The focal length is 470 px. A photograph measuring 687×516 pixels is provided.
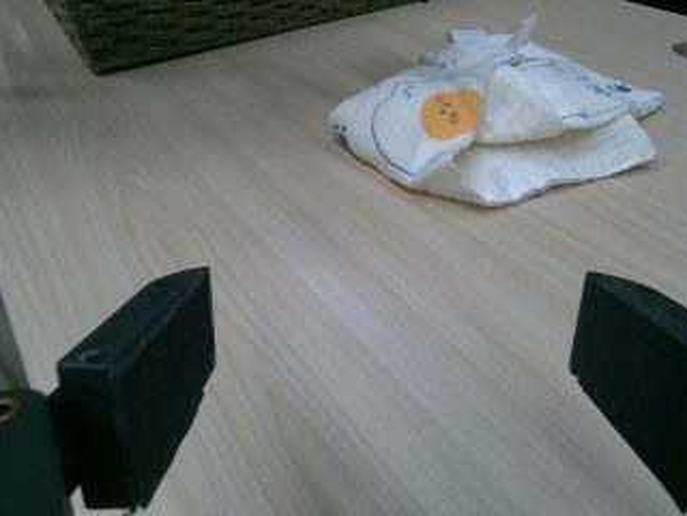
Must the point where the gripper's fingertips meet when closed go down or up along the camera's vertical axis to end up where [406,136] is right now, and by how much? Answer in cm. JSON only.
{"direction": "up", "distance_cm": 7.1}

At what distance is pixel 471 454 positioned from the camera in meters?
0.150

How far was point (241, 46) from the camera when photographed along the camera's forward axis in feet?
1.286

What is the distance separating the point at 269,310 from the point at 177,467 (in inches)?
2.64

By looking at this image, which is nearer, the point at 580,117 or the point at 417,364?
the point at 417,364

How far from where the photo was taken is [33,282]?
0.673 ft

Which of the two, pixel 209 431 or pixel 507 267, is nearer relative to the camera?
pixel 209 431

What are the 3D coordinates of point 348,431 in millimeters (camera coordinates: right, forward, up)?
(2, 156, -58)

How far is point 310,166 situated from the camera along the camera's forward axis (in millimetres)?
266

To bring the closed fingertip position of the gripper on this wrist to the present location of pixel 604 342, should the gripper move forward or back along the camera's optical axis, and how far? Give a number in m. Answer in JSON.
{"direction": "back", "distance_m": 0.026}

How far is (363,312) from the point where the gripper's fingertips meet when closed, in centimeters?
8.1

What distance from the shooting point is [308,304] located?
195mm

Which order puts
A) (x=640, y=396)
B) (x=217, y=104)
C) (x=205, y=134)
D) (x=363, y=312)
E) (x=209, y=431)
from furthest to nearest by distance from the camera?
(x=217, y=104) → (x=205, y=134) → (x=363, y=312) → (x=209, y=431) → (x=640, y=396)

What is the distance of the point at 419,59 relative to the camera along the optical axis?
37.2 cm

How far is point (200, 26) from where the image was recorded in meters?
0.371

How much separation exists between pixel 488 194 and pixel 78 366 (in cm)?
21.1

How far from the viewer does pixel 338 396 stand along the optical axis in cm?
16.5

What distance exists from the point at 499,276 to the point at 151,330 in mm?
164

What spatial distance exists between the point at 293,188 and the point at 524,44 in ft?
0.609

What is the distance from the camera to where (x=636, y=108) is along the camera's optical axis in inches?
11.71

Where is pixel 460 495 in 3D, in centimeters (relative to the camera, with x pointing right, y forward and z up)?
(3.6, 14.1, -7.2)

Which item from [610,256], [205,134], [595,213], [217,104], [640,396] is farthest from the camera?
[217,104]

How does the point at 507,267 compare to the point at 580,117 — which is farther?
the point at 580,117

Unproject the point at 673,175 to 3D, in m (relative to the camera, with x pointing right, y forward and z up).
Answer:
(0.186, 0.260, 0.047)

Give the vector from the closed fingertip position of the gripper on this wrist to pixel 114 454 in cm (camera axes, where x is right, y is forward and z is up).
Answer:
(-4.3, -4.4, -2.2)

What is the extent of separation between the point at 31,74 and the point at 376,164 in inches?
11.63

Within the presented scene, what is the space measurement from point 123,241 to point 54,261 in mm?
30
